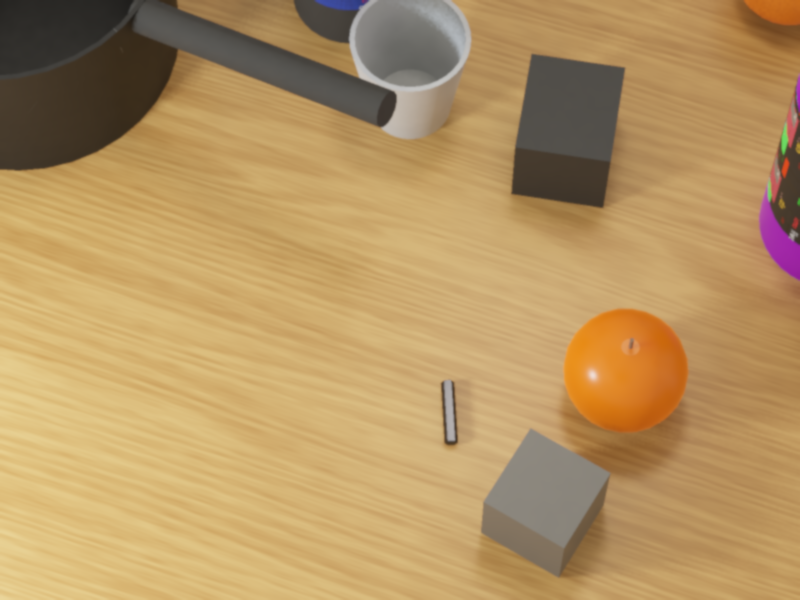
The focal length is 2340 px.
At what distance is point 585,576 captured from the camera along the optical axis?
1.339 m

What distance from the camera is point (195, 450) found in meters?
1.373

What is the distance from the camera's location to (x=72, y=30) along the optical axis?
149.0cm

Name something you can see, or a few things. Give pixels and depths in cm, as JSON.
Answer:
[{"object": "block", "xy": [567, 130], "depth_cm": 139.4}]

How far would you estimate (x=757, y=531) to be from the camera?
1.350m

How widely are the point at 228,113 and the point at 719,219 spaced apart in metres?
0.312

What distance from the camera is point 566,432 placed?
4.515ft

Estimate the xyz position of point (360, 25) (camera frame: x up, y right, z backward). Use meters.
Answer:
(0.165, -0.024, -1.411)

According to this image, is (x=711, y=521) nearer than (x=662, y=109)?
Yes

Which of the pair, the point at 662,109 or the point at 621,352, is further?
the point at 662,109

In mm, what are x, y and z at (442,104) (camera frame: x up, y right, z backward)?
(119, 26, -1423)

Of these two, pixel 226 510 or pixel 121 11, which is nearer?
pixel 226 510

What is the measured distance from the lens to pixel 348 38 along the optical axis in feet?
4.868

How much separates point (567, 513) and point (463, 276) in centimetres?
18.7

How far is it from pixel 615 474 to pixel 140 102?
1.223ft

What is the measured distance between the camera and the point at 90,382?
1391 millimetres

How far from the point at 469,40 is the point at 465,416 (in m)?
0.224

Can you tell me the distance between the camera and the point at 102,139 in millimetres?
1448
